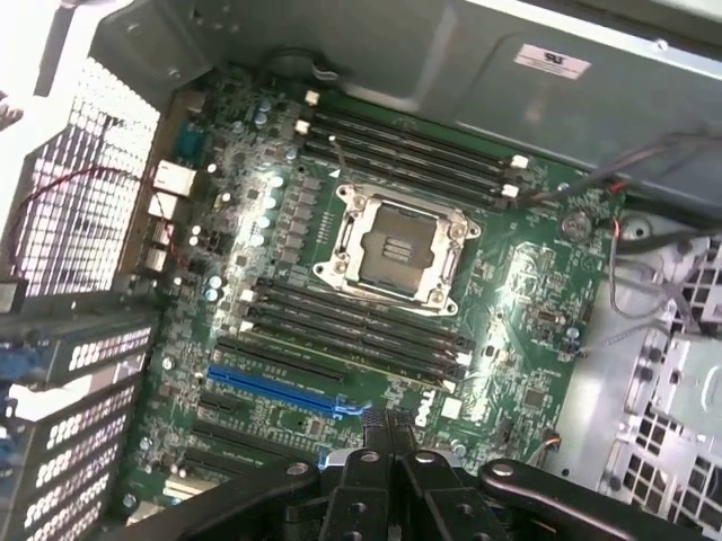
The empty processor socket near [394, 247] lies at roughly 31cm from the camera.
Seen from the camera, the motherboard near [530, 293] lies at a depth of 31cm.
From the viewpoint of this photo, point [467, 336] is 31cm away.
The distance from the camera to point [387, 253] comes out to 31cm.
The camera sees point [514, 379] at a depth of 31cm.
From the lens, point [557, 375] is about 31cm away.
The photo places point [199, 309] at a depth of 31cm.
